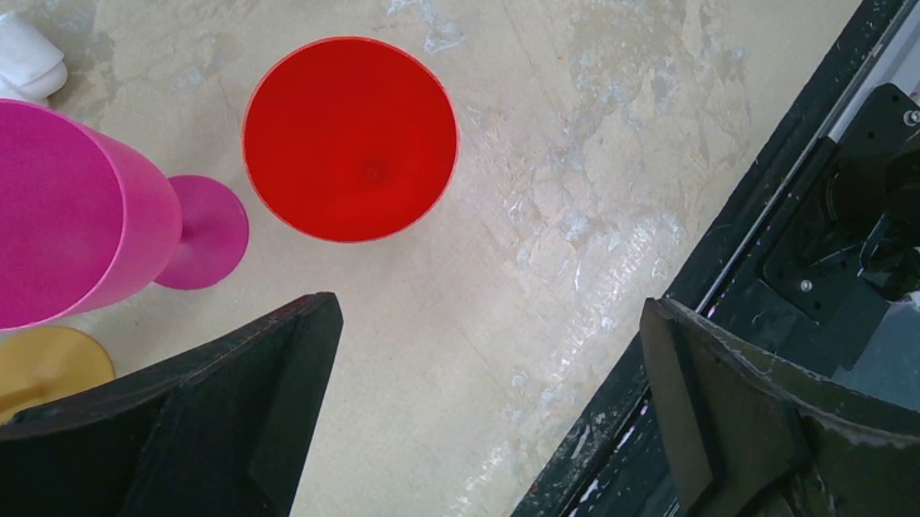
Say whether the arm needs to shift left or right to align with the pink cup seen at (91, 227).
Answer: That's left.
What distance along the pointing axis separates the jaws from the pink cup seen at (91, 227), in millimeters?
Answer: Roughly 100 millimeters.
